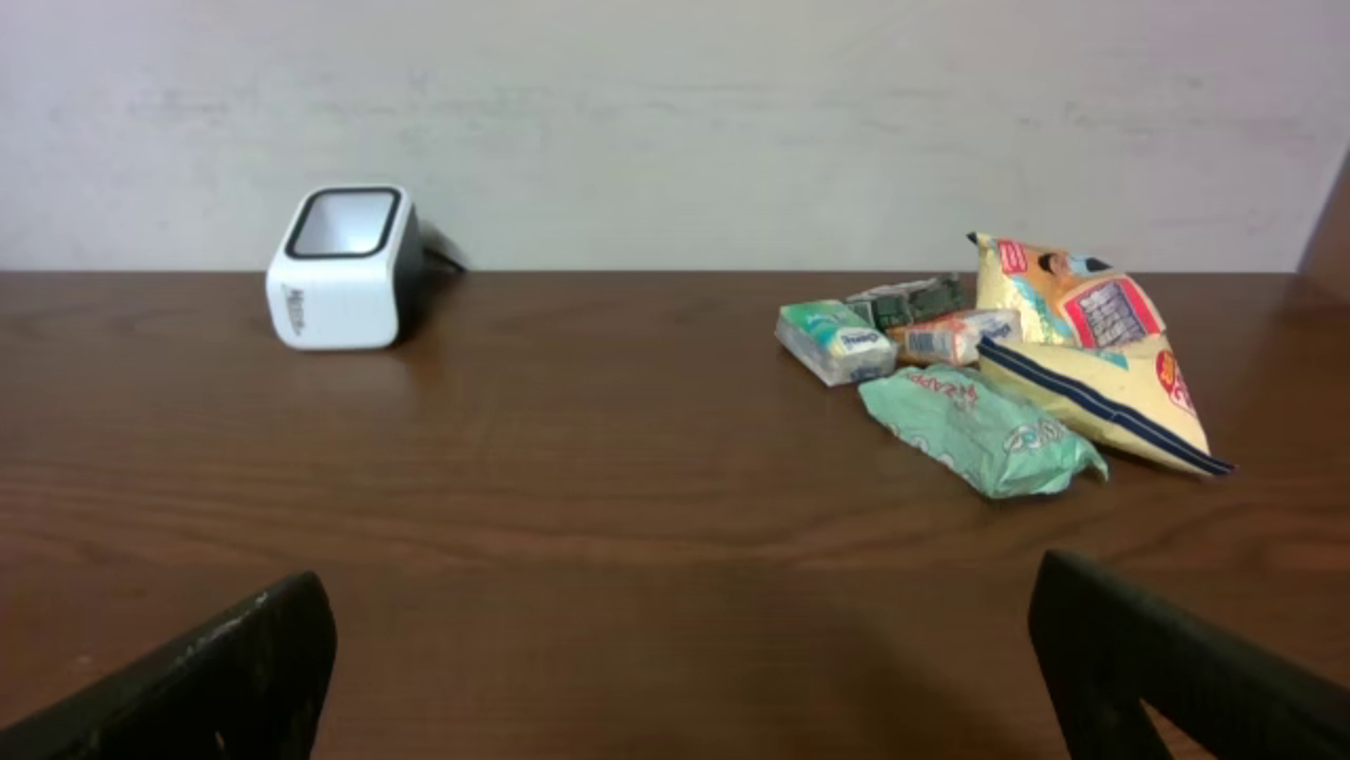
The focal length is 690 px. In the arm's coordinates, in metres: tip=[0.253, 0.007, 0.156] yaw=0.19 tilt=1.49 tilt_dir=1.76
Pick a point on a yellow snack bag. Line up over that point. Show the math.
Yellow snack bag: pixel (1112, 391)
Going straight down, the gripper lands: below the image
Error right in the image ≈ 0.227 m
Error up in the image ≈ 0.242 m
Image right, in the arm's axes = (cos(yaw), sin(yaw)) = (cos(0.19), sin(0.19)) = (0.982, 0.189)
Image up, in the arm's axes = (-sin(yaw), cos(yaw)) = (-0.189, 0.982)
Move = error right × image right + error up × image up = 0.227 × (0.982, 0.189) + 0.242 × (-0.189, 0.982) = (0.177, 0.281) m
Goal = tip + move = (0.253, 0.007) + (0.177, 0.281) = (0.430, 0.288) m
Distance to move = √(0.177² + 0.281²) = 0.332 m
Lined up already (within 0.02 m)? 0.332 ≥ 0.02, so no
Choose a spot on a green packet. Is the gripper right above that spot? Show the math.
Green packet: pixel (958, 419)
Going straight down, the gripper lands: below the image
Error right in the image ≈ 0.151 m
Error up in the image ≈ 0.244 m
Image right, in the arm's axes = (cos(yaw), sin(yaw)) = (cos(0.19), sin(0.19)) = (0.982, 0.189)
Image up, in the arm's axes = (-sin(yaw), cos(yaw)) = (-0.189, 0.982)
Move = error right × image right + error up × image up = 0.151 × (0.982, 0.189) + 0.244 × (-0.189, 0.982) = (0.102, 0.268) m
Goal = tip + move = (0.253, 0.007) + (0.102, 0.268) = (0.355, 0.275) m
Distance to move = √(0.102² + 0.268²) = 0.287 m
Lined up (within 0.02 m)? 0.287 ≥ 0.02, so no
